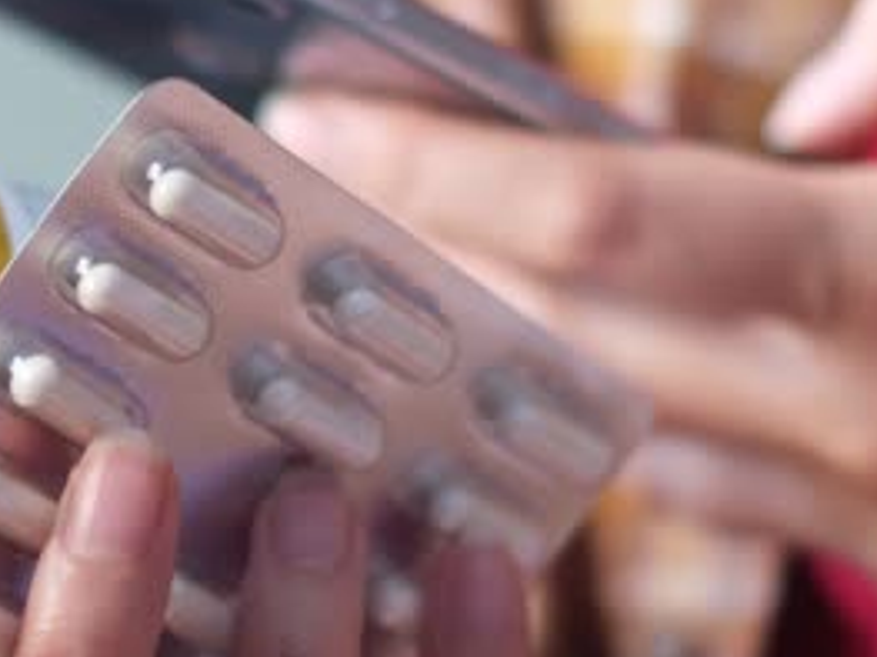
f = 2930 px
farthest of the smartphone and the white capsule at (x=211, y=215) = the smartphone
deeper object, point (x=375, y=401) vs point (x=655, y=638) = point (x=655, y=638)
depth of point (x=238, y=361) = 36.4 cm
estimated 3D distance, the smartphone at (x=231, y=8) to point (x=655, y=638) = 15.8 cm
